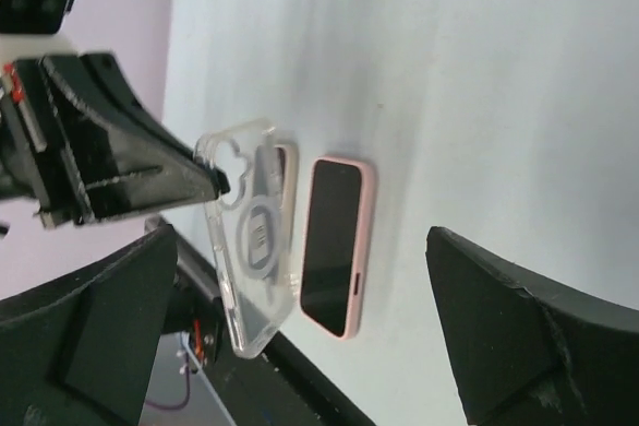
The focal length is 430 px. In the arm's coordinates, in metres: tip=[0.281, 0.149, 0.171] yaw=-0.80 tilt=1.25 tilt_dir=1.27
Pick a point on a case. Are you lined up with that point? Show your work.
Case: pixel (246, 226)
Where the gripper would land, going straight down: (529, 229)
Offset right in the picture ≈ -0.113 m
Offset up in the picture ≈ 0.003 m
Picture right, in the arm's axes = (cos(yaw), sin(yaw)) = (cos(-0.80), sin(-0.80)) = (0.697, -0.717)
Picture up, in the arm's axes = (-sin(yaw), cos(yaw)) = (0.717, 0.697)
Move = offset right × picture right + offset up × picture up = -0.113 × (0.697, -0.717) + 0.003 × (0.717, 0.697) = (-0.077, 0.083) m
New position = tip + move = (0.281, 0.149) + (-0.077, 0.083) = (0.204, 0.232) m
Length of the move = √((-0.077)² + 0.083²) = 0.113 m
Lined up (within 0.02 m)? 0.113 ≥ 0.02, so no
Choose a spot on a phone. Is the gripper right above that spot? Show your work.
Phone: pixel (340, 210)
Where the gripper would land, going straight down: (529, 229)
Offset right in the picture ≈ -0.154 m
Offset up in the picture ≈ 0.016 m
Picture right, in the arm's axes = (cos(yaw), sin(yaw)) = (cos(-0.80), sin(-0.80)) = (0.697, -0.717)
Picture up, in the arm's axes = (-sin(yaw), cos(yaw)) = (0.717, 0.697)
Move = offset right × picture right + offset up × picture up = -0.154 × (0.697, -0.717) + 0.016 × (0.717, 0.697) = (-0.096, 0.122) m
New position = tip + move = (0.281, 0.149) + (-0.096, 0.122) = (0.185, 0.271) m
Length of the move = √((-0.096)² + 0.122²) = 0.155 m
Lined up (within 0.02 m)? 0.155 ≥ 0.02, so no
